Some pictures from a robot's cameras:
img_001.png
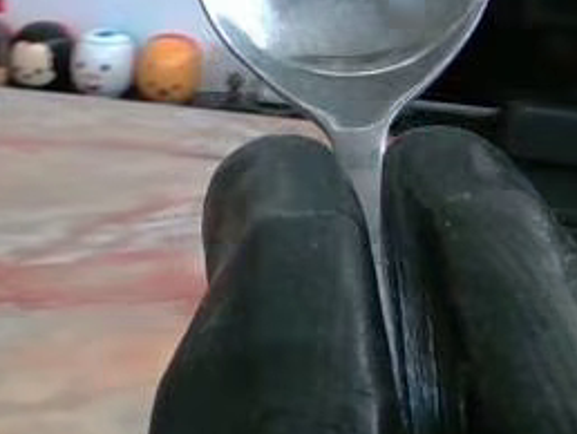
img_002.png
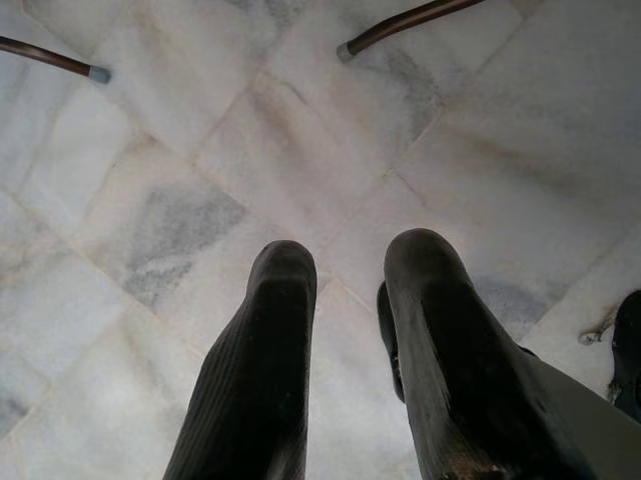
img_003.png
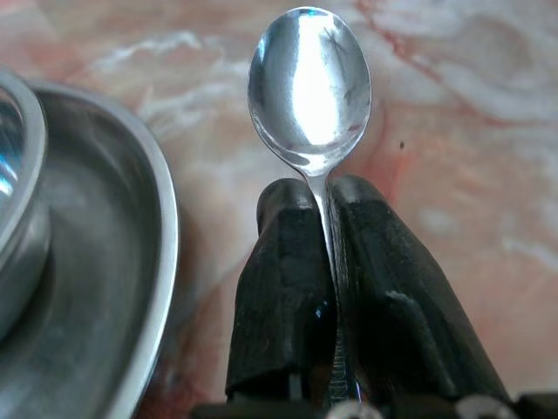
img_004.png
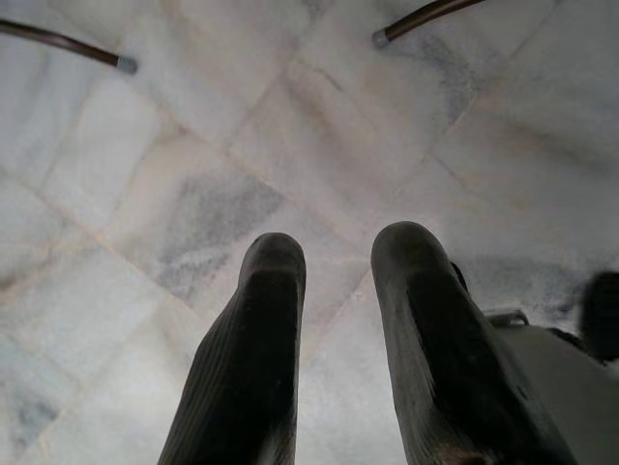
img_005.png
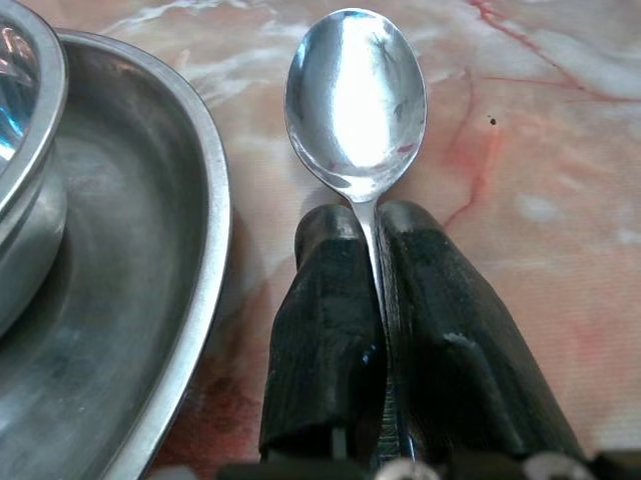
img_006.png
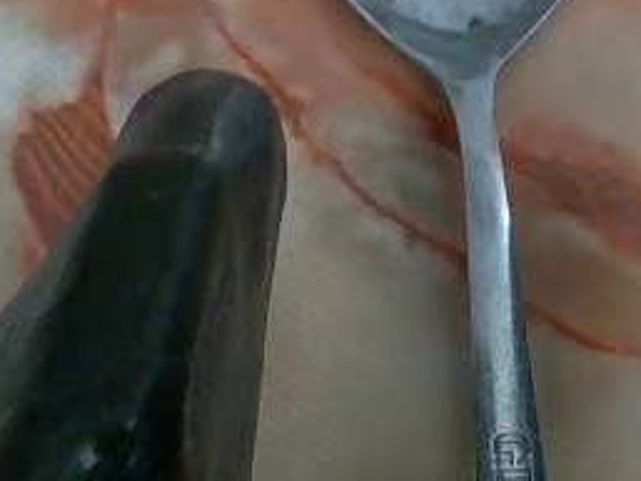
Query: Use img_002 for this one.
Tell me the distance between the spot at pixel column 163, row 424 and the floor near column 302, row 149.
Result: ~0.532m.
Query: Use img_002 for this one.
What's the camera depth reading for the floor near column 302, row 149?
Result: ~0.672m.
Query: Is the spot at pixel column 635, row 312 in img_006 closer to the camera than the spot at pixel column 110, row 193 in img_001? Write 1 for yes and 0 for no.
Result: 1
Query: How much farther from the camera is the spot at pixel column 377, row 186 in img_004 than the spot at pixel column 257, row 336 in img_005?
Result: 0.540m.
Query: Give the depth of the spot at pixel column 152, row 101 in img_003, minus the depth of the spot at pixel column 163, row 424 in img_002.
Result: -0.517m.
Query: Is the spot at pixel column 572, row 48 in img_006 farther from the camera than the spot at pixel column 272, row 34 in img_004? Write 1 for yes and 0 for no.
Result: 0
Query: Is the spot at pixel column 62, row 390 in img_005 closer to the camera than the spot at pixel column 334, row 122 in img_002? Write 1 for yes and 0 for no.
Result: 1
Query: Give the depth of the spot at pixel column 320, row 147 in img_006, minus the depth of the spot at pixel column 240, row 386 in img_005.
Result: 0.042m.
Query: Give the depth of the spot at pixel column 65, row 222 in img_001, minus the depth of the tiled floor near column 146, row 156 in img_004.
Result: -0.145m.
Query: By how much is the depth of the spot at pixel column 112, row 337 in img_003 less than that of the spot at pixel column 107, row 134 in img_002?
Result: 0.606m.
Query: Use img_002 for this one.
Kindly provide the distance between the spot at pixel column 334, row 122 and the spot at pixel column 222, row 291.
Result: ~0.337m.
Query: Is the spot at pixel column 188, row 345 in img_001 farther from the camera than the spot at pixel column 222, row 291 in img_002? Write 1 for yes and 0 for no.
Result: 0
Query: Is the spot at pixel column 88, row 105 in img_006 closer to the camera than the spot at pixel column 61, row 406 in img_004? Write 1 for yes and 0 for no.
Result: 1
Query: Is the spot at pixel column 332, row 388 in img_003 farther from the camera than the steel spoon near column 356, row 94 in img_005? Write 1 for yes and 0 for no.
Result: 0
